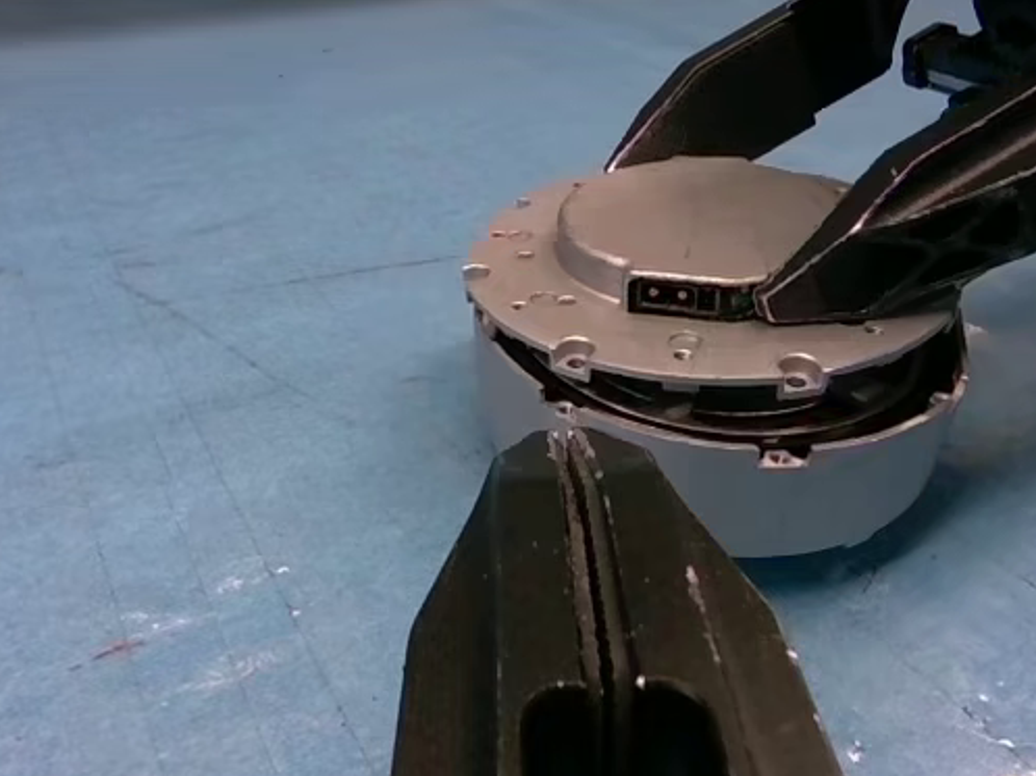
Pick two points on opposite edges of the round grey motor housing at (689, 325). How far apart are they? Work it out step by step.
True span: about 8.8 cm
Edges: (490, 234), (942, 440)
Apparent span = sqrt((942 - 490)^2 + (440 - 234)^2) = 497 px
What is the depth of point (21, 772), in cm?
11.4
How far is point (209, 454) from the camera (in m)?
0.17
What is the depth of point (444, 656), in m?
0.07
